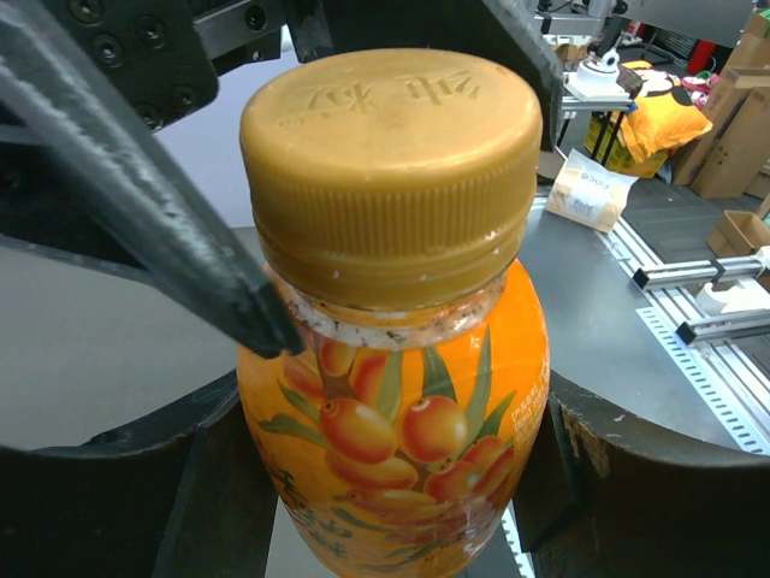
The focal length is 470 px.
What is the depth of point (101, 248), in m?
0.075
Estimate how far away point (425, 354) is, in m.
0.071
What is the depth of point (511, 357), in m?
0.079
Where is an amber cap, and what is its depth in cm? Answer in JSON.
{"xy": [391, 159], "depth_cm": 5.2}
